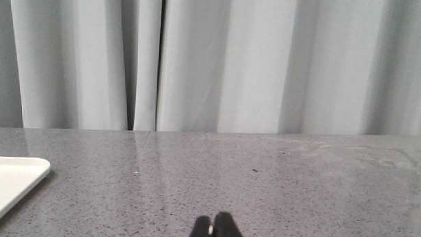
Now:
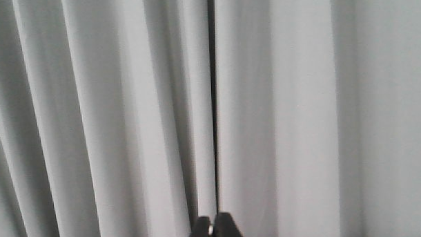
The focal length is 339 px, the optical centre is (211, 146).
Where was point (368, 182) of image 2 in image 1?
[313, 76]
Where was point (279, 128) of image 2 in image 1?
[234, 2]
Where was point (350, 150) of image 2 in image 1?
[303, 38]
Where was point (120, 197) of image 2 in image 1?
[46, 55]
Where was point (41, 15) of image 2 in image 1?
out of view
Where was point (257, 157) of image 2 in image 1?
[207, 32]
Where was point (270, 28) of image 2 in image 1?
out of view
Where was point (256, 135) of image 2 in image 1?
[208, 5]
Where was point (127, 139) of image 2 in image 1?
out of view
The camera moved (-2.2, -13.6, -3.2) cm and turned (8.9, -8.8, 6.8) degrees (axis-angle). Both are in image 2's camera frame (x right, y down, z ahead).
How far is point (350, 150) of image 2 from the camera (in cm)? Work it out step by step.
Match in image 1: (303, 38)
Lens distortion: small
Corrected for the turn = (303, 38) rotated by (-8.9, 8.8, -6.8) degrees = (346, 76)
Parallax in y = 76 − 150 = -74 px
Pixels from centre = 76 − 146 = -70 px
Depth = (focal length × move down − pixels from centre × move ahead) / parallax = (339 × (-13.6) − (-70) × (-3.2)) / (-74) = (-4610.4 − 224) / (-74) = -4834.4 / (-74) = 65.3 cm
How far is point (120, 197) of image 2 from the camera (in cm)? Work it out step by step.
Match in image 1: (46, 55)
Lens distortion: small
Corrected for the turn = (46, 55) rotated by (-8.9, 8.8, -6.8) degrees = (104, 129)
Parallax in y = 129 − 197 = -68 px
Pixels from centre = 129 − 146 = -17 px
Depth = (focal length × move down − pixels from centre × move ahead) / parallax = (339 × (-13.6) − (-17) × (-3.2)) / (-68) = (-4610.4 − 54.4) / (-68) = -4664.8 / (-68) = 68.6 cm
